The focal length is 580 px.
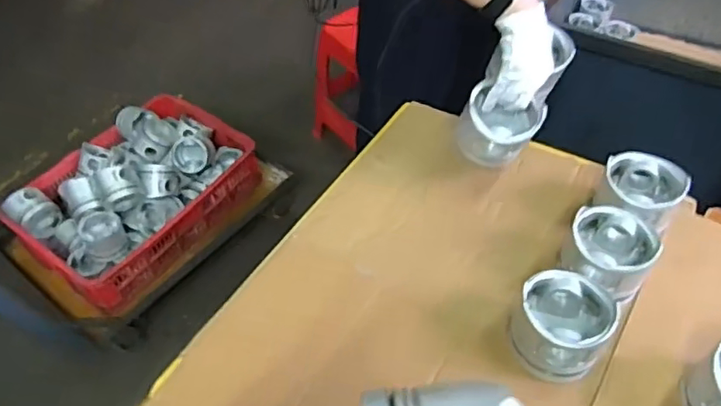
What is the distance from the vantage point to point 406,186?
88.2 centimetres

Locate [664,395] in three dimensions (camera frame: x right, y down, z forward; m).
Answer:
(0.338, 0.214, 0.644)

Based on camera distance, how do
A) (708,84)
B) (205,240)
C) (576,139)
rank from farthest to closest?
(205,240) > (576,139) > (708,84)

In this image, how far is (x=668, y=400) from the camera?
25.21 inches

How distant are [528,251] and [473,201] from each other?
0.11 metres

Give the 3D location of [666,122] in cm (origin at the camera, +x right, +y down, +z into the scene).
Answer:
(64.8, -17.0, 122.6)

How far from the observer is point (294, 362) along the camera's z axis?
68.8cm

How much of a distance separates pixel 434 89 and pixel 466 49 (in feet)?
0.36

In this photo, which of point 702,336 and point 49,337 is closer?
point 702,336

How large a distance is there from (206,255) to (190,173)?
0.23 meters

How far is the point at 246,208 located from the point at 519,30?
1105mm

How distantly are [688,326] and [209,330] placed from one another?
0.59 metres

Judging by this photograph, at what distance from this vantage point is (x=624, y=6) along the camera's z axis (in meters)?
1.86

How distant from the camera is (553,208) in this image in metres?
0.84

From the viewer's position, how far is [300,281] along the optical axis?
0.75m

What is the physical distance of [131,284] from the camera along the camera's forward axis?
57.80 inches

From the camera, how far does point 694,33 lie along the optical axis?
1801mm

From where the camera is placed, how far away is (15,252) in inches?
63.79

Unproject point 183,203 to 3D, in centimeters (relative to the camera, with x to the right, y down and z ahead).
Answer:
(-48.9, 0.1, 159.7)

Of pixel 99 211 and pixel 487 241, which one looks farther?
pixel 99 211

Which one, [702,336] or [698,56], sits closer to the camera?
[702,336]

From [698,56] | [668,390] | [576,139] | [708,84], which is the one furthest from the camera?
[698,56]

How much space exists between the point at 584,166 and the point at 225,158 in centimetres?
112.5
